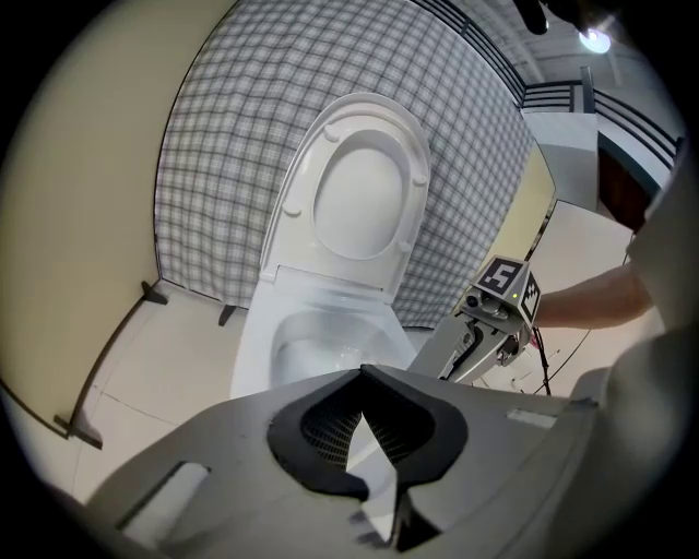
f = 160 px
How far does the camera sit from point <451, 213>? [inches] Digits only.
28.1
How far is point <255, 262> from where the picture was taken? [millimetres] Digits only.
639
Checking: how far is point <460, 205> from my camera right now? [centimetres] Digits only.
70.2
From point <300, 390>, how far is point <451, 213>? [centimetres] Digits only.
91.7
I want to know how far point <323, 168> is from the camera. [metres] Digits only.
0.299
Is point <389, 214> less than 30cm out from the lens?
No
